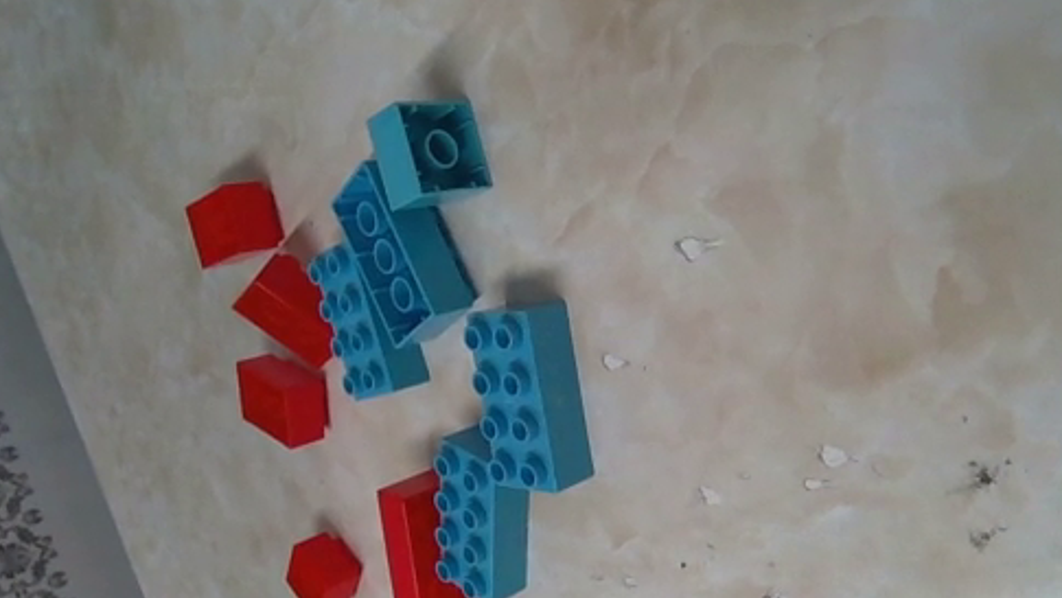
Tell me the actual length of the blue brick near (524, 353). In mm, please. 62 millimeters.
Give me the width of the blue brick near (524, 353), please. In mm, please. 34 millimeters.
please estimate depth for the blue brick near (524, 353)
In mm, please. 287 millimeters.
